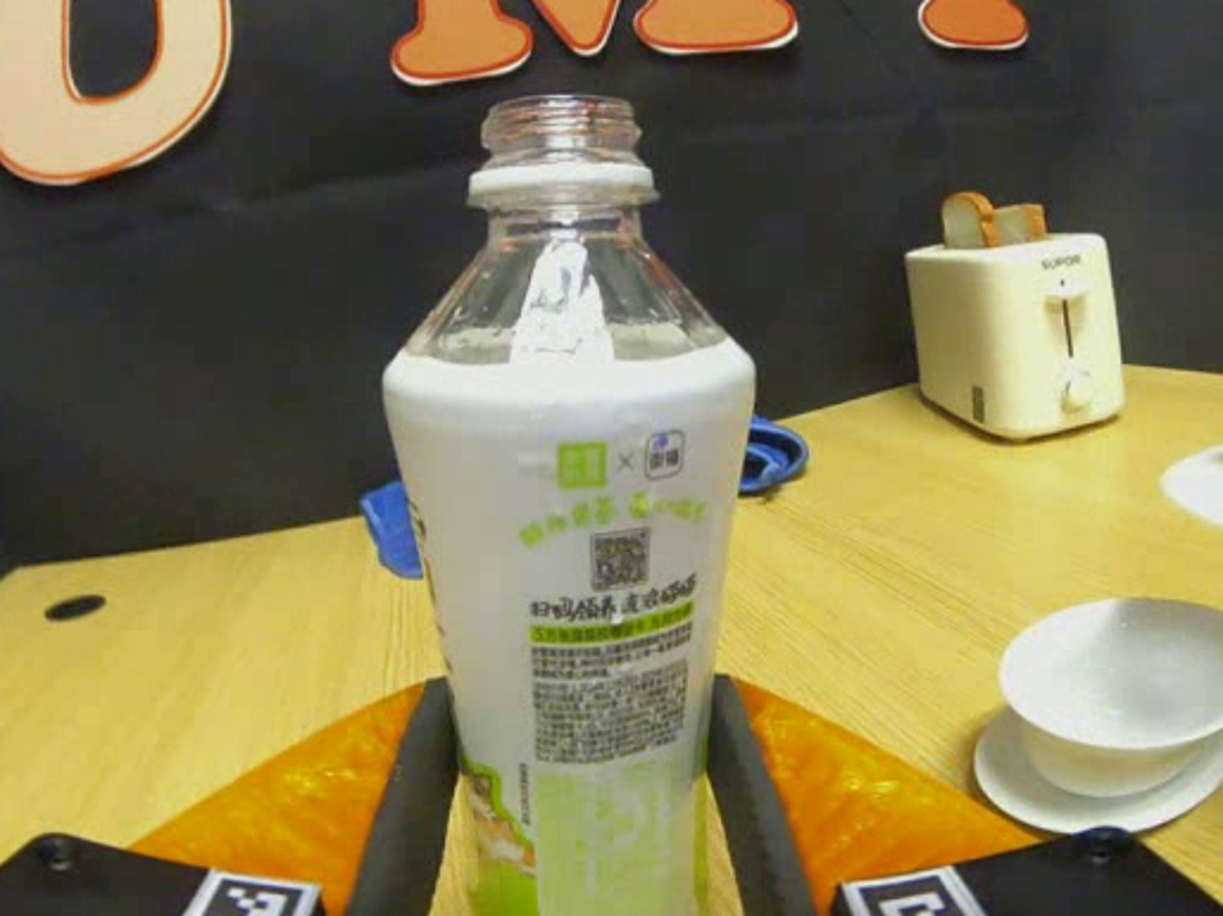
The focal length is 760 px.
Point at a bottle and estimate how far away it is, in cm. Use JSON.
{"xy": [569, 384], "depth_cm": 9.1}
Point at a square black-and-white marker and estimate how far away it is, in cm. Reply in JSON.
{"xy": [231, 895], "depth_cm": 6.0}
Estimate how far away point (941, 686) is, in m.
0.235
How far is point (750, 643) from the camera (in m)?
0.296
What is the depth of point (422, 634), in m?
0.371
